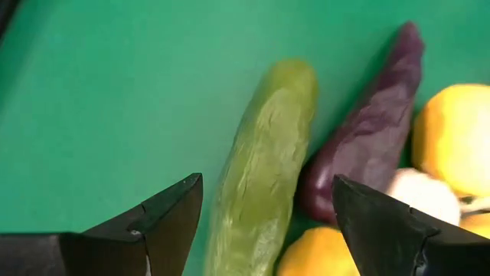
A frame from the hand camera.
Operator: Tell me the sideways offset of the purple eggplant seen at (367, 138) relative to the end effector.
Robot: 5.7 centimeters right
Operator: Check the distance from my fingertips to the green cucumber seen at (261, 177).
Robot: 1.4 centimeters
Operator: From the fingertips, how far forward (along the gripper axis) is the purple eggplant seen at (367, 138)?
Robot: 3.3 centimeters
